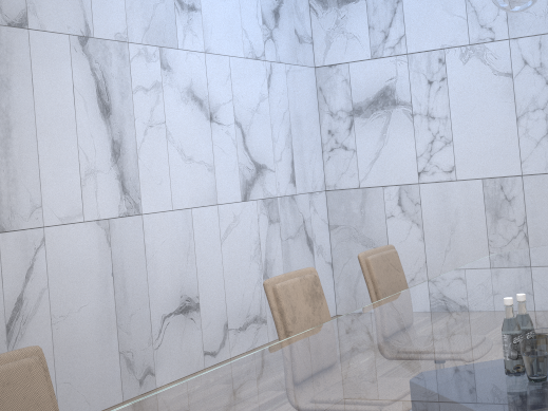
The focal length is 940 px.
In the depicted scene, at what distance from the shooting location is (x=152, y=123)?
6977mm

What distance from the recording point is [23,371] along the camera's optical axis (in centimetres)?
280

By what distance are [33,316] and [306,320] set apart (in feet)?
7.41

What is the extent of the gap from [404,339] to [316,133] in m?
6.15

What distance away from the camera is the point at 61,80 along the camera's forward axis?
20.2ft

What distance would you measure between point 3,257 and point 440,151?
4548 millimetres

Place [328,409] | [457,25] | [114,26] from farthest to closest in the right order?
[457,25], [114,26], [328,409]

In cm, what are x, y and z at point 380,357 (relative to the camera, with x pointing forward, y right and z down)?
(301, 34, 48)

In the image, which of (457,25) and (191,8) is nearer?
(191,8)

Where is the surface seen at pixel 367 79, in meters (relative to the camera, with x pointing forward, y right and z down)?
(9.10, 0.92, -1.23)

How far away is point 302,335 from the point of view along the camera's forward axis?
356cm

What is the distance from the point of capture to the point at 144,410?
262 cm

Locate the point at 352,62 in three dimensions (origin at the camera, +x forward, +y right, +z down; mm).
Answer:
(9180, 773, -1411)

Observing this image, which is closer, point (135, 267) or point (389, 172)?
point (135, 267)

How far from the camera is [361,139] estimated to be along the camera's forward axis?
9187 millimetres

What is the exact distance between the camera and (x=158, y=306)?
693 centimetres

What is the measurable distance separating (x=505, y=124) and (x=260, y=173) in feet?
7.52

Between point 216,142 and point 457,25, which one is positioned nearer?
point 216,142

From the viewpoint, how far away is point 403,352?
3.06 meters

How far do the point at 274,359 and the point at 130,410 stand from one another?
651 millimetres

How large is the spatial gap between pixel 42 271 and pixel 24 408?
3245mm

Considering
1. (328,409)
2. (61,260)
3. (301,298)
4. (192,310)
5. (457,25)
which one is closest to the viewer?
(328,409)

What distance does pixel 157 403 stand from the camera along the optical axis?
269 cm
